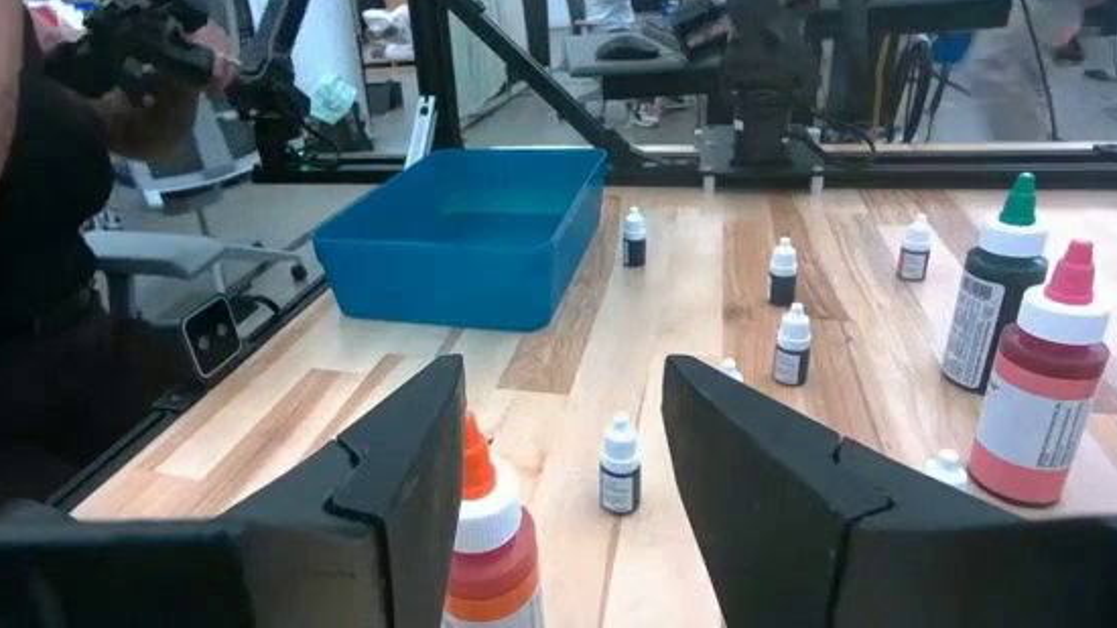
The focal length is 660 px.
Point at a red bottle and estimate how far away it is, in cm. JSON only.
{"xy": [1053, 354], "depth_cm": 26.4}
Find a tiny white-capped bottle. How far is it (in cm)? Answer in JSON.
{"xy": [916, 242], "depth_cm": 48.7}
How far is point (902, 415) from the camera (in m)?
0.351
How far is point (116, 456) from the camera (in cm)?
38.0
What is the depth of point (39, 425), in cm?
44.2
